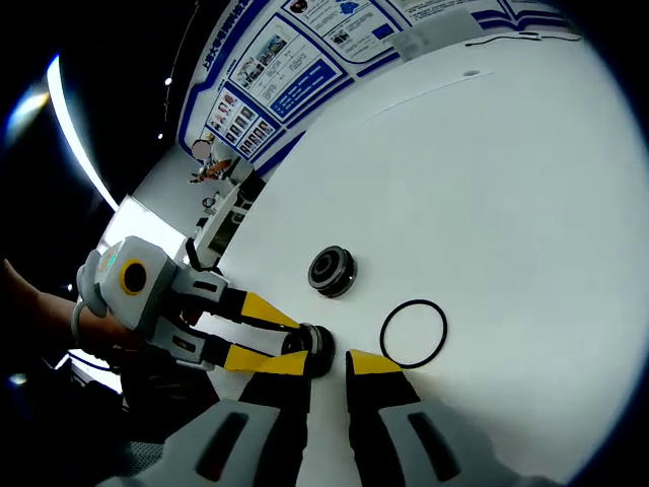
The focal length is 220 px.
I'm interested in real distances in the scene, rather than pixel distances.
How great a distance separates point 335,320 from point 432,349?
83 mm

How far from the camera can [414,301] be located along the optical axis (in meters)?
0.127

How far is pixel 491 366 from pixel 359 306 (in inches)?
4.09

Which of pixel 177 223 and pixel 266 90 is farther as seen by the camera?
pixel 177 223

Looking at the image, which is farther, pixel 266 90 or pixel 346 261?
pixel 266 90

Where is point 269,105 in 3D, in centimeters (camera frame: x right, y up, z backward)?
(-73.1, 180.3, -212.9)

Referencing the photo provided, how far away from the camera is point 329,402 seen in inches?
4.84

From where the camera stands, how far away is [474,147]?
0.154m

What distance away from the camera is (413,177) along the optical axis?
19.5 centimetres

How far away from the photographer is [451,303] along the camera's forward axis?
10.9cm

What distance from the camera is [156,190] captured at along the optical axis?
2915 mm

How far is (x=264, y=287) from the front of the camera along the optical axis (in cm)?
28.2

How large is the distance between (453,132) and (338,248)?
18.7 cm

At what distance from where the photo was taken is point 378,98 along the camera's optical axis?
1.506ft

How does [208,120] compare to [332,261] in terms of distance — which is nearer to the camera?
[332,261]

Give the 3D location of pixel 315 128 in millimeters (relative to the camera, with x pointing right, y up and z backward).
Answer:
(-50, 489, -755)

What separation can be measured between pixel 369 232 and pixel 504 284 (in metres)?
0.128

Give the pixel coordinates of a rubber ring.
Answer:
[414, 333]
